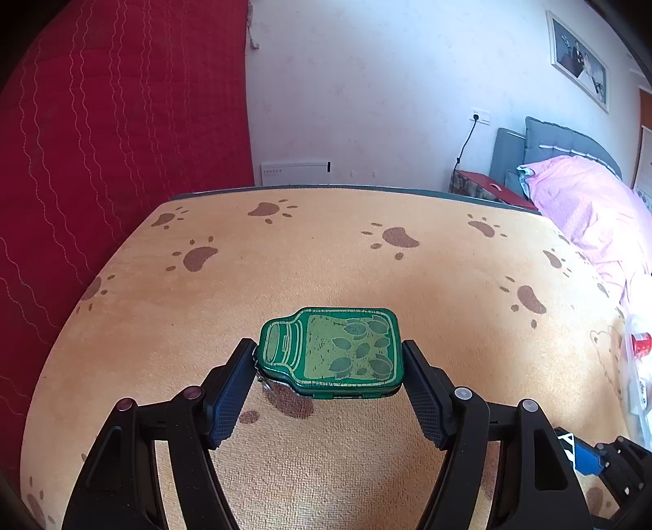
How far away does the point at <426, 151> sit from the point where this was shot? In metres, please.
1.277 m.

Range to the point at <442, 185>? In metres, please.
1.400 m.

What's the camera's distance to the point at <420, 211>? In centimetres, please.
32.2 cm.

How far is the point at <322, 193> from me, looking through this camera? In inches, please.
14.0 in.

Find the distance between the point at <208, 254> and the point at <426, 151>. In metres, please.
1.451 m.

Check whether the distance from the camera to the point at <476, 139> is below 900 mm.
No.

